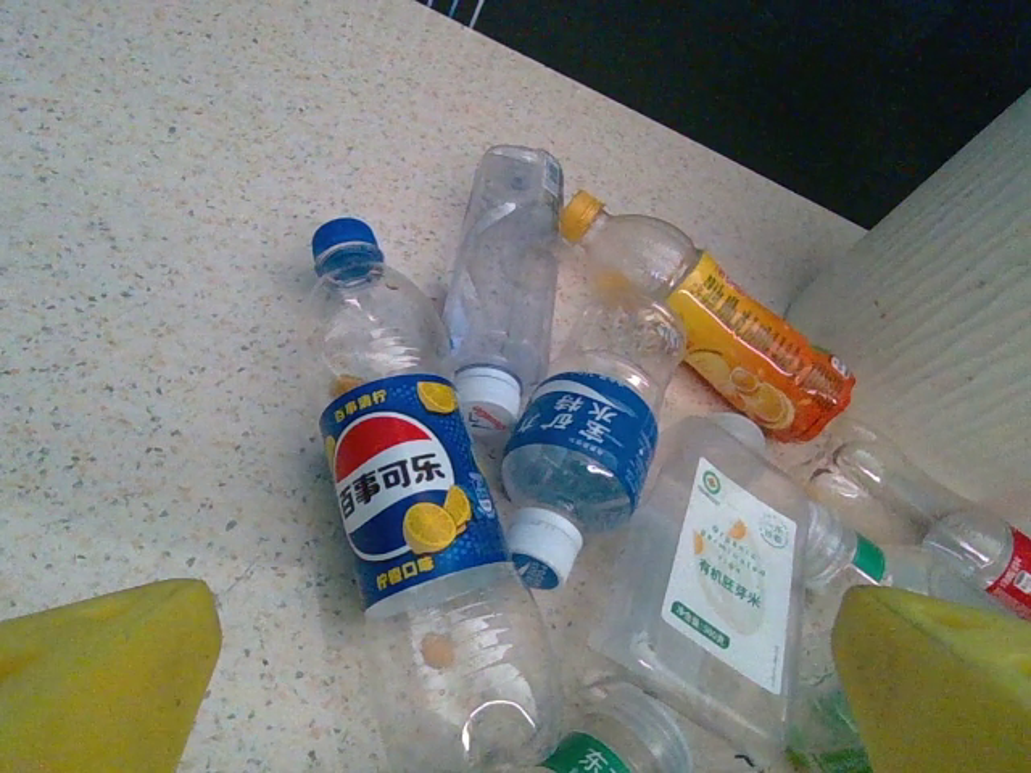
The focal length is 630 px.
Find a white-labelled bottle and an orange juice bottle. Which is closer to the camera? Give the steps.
White-labelled bottle: at (500, 306), depth ≈ 30.5 cm
Orange juice bottle: at (790, 385), depth ≈ 36.5 cm
Compare the depths: 30.5 < 36.5
Closer: white-labelled bottle
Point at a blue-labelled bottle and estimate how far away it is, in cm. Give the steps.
Location: (582, 443)
Edges: (527, 410), (647, 470)
Size in the image = √((647 - 527)² + (470 - 410)²) = 134 px
True size ≈ 5.8 cm
Depth = focal length · true size / size in the image = 630 · 5.8 / 134 = 27.3 cm
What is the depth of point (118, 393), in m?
0.245
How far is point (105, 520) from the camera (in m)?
0.221
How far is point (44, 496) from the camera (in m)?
0.217
